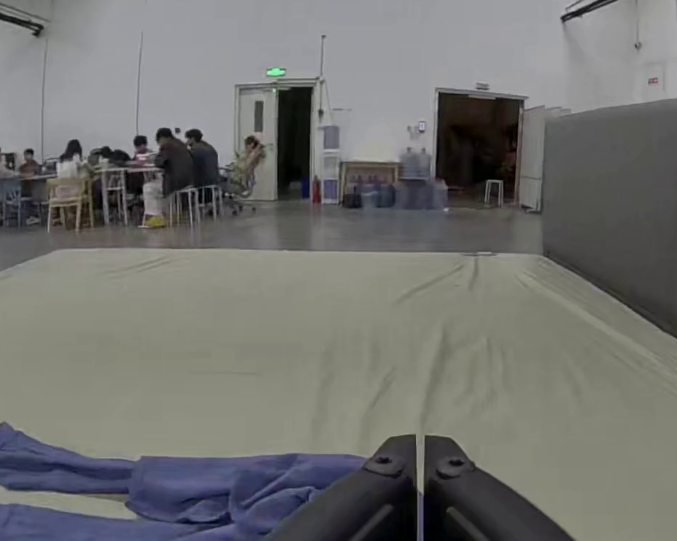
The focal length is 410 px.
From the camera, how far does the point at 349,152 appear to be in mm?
6971

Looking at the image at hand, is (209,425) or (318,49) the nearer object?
(209,425)

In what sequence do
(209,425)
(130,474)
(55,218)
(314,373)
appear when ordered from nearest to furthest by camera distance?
(130,474), (209,425), (314,373), (55,218)

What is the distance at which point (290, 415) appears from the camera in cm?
53.4

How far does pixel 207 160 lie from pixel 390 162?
9.738 ft

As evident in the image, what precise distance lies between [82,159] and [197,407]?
5832mm

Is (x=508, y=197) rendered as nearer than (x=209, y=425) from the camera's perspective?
No

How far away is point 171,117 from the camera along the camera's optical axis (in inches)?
272.00

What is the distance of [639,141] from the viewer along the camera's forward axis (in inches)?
29.42

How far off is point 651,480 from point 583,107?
815.4cm

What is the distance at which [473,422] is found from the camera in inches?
19.60

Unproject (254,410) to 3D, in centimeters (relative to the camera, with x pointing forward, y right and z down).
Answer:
(54.5, -11.9, 19.0)

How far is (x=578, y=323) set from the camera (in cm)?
76.5

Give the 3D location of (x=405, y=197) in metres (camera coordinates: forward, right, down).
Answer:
(6.381, 1.033, -1.143)

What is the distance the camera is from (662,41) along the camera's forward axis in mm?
5205

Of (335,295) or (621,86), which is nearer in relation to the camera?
(335,295)

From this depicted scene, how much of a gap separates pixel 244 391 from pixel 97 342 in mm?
370

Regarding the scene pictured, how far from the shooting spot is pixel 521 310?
0.86m

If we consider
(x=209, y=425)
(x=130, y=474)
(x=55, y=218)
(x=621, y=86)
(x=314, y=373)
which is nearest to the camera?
(x=130, y=474)

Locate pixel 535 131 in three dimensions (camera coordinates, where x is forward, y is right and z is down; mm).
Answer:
(6055, 3193, -2327)

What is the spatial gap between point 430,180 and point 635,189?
5.77m

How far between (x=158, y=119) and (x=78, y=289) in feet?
22.95

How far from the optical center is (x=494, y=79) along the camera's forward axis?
21.284 feet
